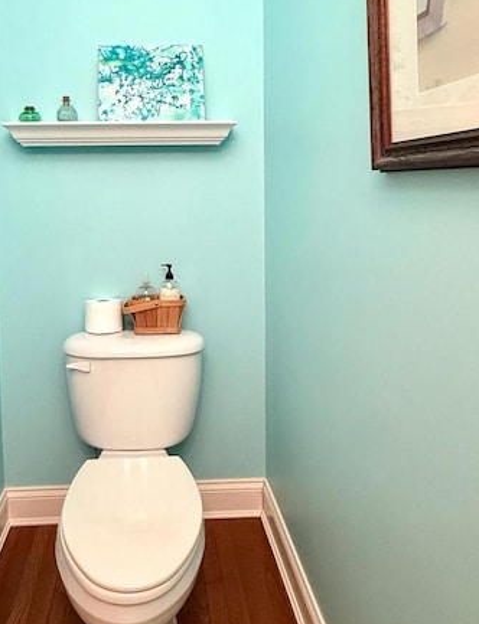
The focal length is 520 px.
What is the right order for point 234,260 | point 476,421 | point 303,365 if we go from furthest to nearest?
point 234,260, point 303,365, point 476,421

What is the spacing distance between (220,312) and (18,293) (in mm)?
687

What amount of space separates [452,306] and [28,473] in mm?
1602

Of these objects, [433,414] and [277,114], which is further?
[277,114]

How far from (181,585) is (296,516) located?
485mm

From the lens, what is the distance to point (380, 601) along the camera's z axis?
115cm

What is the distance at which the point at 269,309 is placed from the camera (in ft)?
6.03

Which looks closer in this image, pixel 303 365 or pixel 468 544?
pixel 468 544

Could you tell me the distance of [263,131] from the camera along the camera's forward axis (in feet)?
5.58

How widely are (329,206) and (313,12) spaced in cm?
48

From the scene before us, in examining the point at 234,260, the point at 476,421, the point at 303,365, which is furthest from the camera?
the point at 234,260

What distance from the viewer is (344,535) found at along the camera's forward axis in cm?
131

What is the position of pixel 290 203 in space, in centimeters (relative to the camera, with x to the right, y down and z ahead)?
(14, -32, 151)

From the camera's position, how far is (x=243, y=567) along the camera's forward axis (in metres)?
1.85

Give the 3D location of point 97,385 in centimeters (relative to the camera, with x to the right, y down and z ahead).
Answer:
(-44, 21, 162)

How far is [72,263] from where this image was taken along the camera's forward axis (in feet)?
5.57

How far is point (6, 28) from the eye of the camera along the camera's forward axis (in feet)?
4.76

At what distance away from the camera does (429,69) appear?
757 mm

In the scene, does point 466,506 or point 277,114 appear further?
point 277,114

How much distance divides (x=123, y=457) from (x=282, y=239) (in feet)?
2.65

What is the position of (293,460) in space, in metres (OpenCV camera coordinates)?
(0.14, 0.41, 1.69)

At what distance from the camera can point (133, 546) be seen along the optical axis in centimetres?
131

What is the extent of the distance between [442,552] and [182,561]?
59 cm
